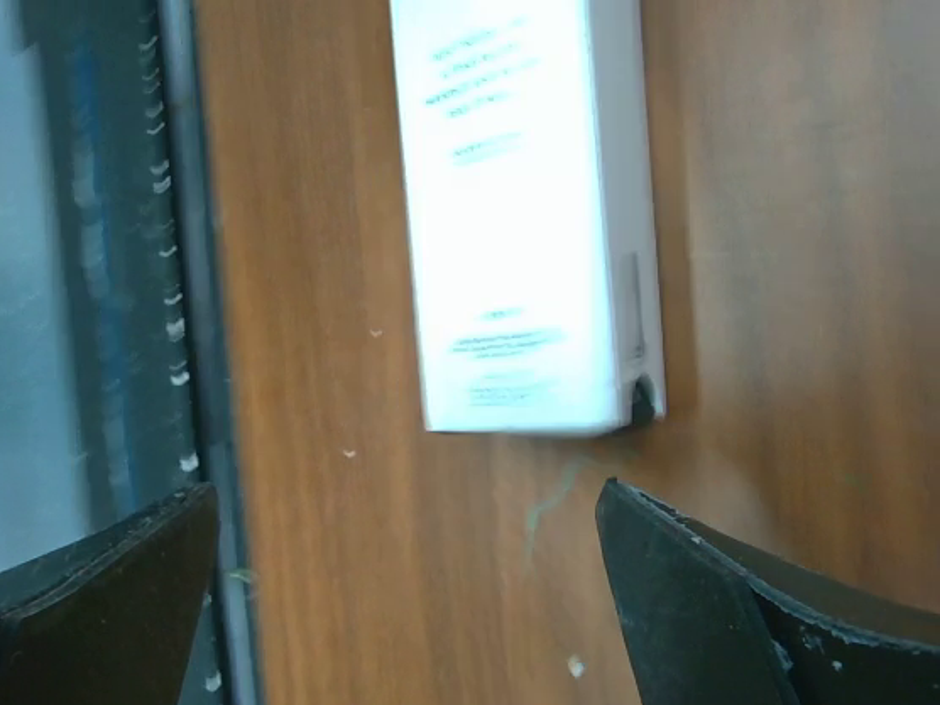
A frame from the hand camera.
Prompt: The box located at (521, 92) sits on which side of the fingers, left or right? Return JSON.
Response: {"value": "right"}

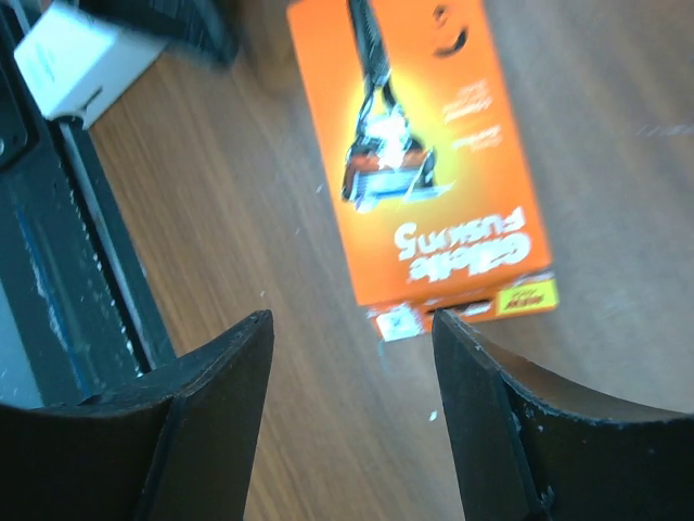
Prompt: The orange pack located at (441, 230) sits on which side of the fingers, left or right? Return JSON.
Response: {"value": "right"}

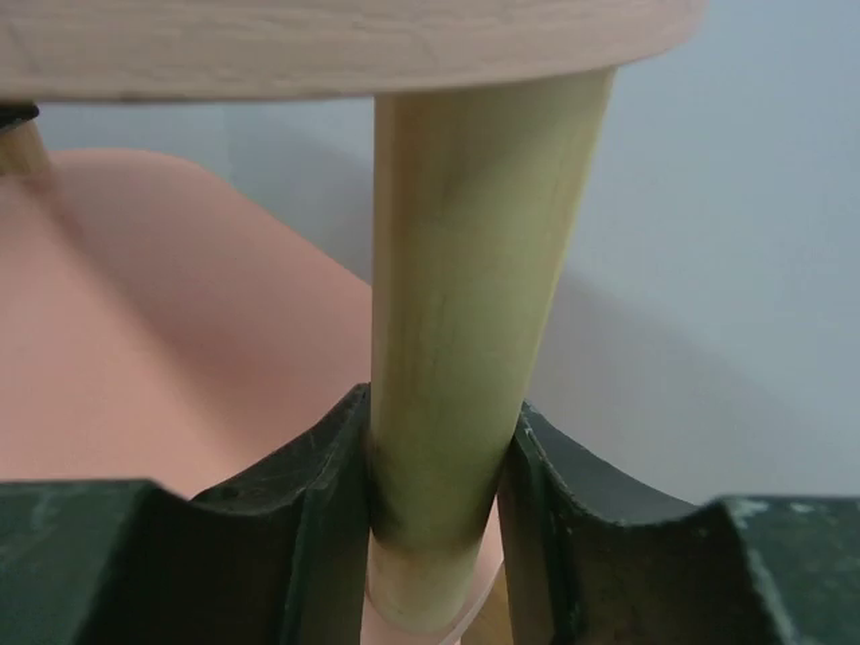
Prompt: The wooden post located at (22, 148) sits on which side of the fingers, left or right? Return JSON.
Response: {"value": "left"}

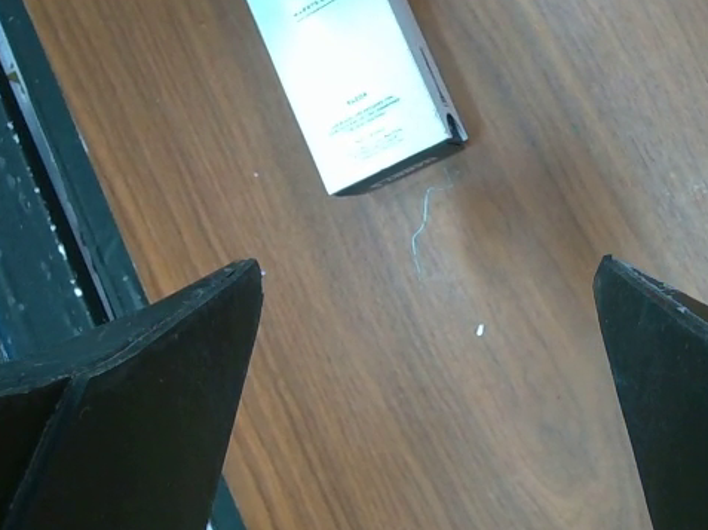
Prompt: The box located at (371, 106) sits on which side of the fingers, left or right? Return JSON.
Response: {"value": "left"}

